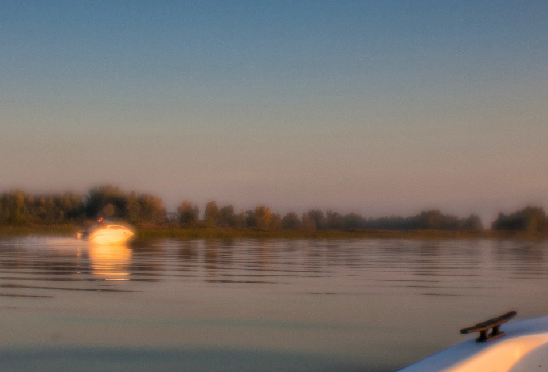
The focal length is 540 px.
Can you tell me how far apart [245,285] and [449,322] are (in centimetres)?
515

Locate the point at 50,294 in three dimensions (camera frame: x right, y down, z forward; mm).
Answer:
(-4230, 2068, 10349)

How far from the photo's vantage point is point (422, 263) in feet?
64.0

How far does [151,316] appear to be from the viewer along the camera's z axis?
322 inches

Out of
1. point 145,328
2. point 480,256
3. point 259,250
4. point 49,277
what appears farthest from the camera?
point 259,250

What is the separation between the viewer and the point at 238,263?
19.4 m

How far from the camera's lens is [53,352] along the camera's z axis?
6.06 metres

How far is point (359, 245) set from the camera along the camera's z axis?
130ft

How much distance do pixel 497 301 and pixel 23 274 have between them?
38.2 feet

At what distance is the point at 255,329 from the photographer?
722cm

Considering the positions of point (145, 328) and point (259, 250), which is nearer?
point (145, 328)

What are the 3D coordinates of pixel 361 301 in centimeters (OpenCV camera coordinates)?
(157, 206, 969)

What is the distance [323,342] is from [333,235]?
62826 millimetres

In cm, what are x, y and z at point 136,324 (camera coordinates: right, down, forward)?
(-189, 191, 751)

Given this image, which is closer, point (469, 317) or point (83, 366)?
point (83, 366)

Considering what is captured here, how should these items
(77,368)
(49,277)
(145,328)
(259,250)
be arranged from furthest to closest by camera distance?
(259,250)
(49,277)
(145,328)
(77,368)

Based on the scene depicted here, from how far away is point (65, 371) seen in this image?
5303 mm

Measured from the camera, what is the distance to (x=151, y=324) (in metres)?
7.55

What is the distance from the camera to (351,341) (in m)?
6.60

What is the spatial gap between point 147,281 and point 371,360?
825 cm

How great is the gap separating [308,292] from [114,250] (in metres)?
22.5

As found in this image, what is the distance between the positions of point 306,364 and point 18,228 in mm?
72626

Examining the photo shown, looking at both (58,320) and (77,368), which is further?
(58,320)
